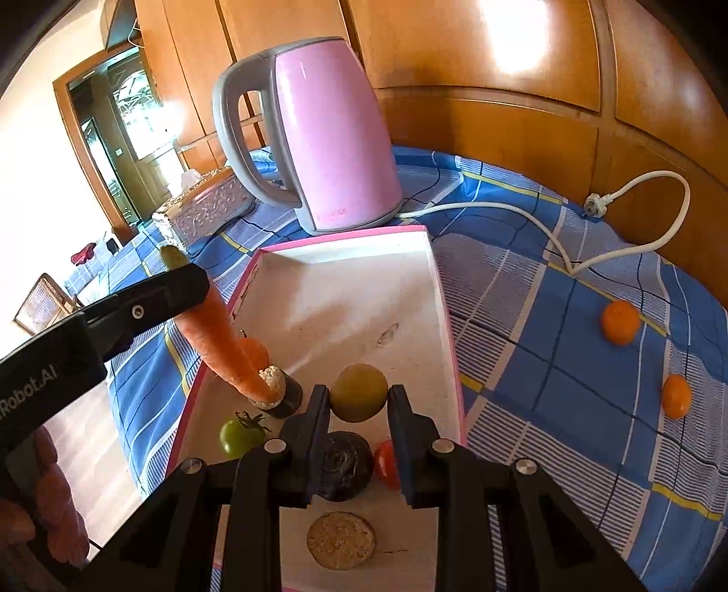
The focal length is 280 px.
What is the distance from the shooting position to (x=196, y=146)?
85.6 centimetres

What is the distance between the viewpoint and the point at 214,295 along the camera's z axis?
12.3 centimetres

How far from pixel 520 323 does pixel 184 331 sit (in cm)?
23.5

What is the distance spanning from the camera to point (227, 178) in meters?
0.408

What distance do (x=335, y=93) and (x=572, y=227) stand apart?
32.4 centimetres

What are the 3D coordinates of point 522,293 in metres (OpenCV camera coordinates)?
(0.150, -0.022, 0.223)

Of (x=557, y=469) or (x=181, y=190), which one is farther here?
(x=181, y=190)

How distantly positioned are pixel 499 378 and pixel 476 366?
0.065ft

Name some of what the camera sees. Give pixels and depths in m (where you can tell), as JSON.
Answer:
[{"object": "dark round fruit", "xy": [344, 465], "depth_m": 0.137}, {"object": "brown disc", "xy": [341, 540], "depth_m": 0.105}, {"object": "green tomato", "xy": [239, 436], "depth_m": 0.151}, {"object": "small dark roll", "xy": [280, 394], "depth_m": 0.172}, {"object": "tray", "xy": [423, 283], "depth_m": 0.244}, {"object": "red tomato", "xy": [387, 462]}]

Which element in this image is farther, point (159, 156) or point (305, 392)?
point (159, 156)

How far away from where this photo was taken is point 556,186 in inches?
11.30

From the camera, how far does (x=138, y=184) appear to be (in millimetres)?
2620

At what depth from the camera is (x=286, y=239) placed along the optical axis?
0.356 metres

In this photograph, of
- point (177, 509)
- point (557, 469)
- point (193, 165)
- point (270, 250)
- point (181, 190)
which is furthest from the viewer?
point (193, 165)

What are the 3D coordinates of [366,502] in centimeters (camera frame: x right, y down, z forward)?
(0.5, 10.8, 13.8)

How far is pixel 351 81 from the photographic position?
20.6 cm

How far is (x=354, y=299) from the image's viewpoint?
249 millimetres

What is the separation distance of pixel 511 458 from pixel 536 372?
6.8cm
